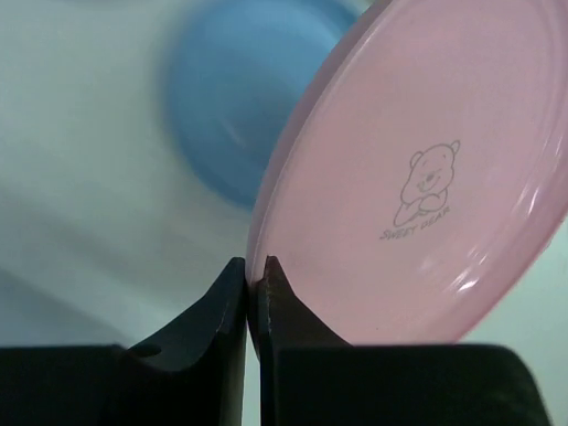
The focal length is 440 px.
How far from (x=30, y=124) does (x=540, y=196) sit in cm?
35.0

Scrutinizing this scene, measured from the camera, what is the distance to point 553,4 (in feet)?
0.51

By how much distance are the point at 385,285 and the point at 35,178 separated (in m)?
0.28

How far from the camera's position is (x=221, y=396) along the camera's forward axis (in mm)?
67

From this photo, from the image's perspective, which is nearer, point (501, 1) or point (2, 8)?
point (501, 1)

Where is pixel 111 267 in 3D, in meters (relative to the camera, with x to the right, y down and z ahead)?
(-0.138, 0.044, 0.345)

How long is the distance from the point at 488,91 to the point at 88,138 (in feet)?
0.96

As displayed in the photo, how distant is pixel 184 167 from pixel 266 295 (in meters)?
0.28

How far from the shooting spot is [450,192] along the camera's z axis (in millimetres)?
189

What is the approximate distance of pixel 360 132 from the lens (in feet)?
0.47

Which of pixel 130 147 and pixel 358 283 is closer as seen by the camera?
pixel 358 283

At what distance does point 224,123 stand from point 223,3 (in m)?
0.11

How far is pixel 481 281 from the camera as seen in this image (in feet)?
0.74

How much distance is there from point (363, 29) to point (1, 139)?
1.053 feet

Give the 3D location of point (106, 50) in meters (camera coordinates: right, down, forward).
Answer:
(-0.146, -0.134, 0.352)

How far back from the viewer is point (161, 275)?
0.36 meters

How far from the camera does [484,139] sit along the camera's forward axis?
0.600 feet

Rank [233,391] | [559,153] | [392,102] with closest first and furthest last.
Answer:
[233,391], [392,102], [559,153]

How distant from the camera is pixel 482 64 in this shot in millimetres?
158

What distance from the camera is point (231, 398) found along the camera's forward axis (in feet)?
0.27

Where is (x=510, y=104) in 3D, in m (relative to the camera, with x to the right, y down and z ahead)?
(0.092, -0.044, 0.179)

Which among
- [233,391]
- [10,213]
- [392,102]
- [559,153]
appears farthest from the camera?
[10,213]

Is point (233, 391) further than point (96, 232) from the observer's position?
No
